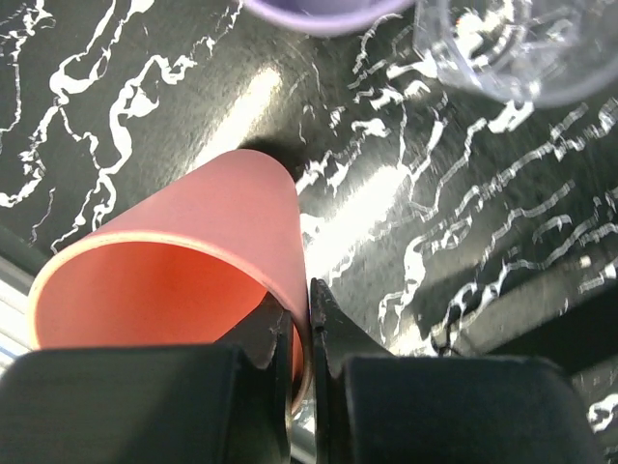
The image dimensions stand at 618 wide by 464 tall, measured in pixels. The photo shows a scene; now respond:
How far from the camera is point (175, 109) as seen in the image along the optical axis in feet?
0.793

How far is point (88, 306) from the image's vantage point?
12.3cm

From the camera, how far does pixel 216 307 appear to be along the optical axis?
164 millimetres

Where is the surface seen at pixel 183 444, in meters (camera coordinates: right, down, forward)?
(-0.010, 0.016, 0.029)

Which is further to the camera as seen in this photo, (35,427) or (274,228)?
(274,228)

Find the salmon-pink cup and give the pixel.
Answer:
(183, 251)

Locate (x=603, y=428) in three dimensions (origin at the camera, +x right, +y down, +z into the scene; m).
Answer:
(0.250, 0.165, 0.319)

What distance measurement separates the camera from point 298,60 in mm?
228

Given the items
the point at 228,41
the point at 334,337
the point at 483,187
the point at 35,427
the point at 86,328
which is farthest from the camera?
the point at 483,187

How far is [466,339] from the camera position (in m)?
0.293

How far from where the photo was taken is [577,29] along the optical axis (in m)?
0.216

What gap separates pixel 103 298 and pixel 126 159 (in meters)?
0.154

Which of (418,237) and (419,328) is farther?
(419,328)

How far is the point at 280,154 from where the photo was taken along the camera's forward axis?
0.817ft

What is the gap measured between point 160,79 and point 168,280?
0.470ft

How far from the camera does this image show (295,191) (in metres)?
0.233

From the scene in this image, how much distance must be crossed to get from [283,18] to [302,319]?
192mm

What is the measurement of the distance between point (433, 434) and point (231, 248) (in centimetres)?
7.5
